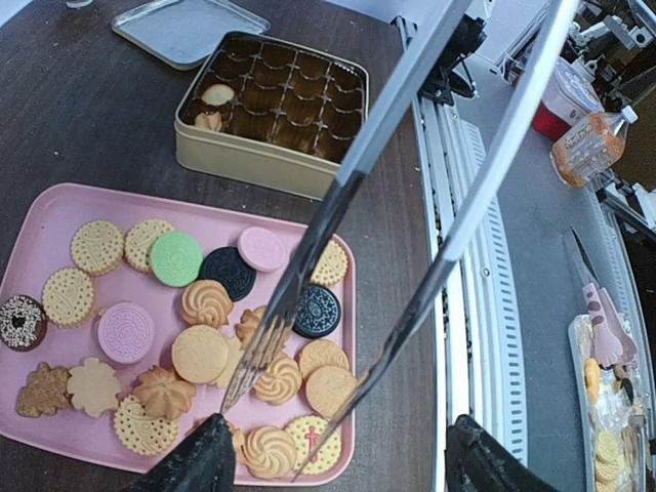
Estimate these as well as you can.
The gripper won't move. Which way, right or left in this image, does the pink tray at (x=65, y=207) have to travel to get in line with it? Right.
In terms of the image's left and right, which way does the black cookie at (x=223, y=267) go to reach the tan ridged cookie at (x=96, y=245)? Left.
